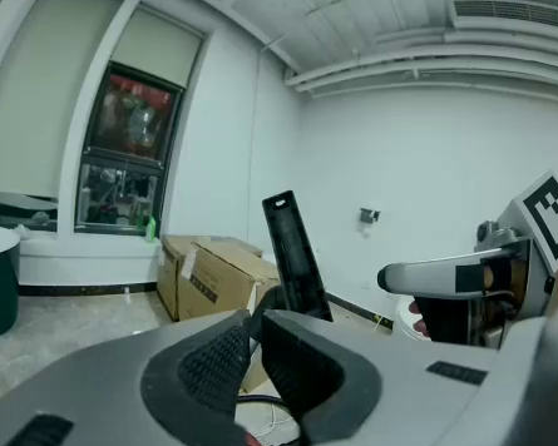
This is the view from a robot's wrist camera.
The z-distance from the camera to the cardboard box at <207, 277> is 82 centimeters.
The distance separating the cardboard box at <207, 277> and pixel <139, 226> is roughly 116 centimeters.
In this image, the depth of pixel <109, 231> is roughly 126 centimeters.
